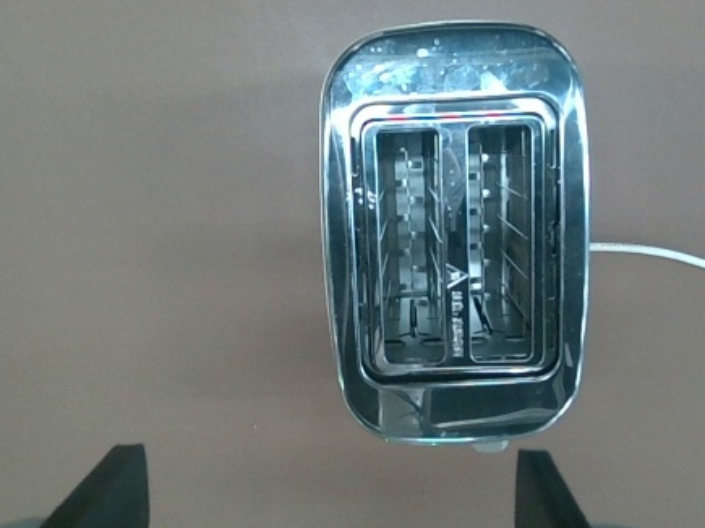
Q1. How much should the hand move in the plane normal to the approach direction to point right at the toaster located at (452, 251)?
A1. 55mm right and 26mm up

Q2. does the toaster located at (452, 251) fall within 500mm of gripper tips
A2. Yes

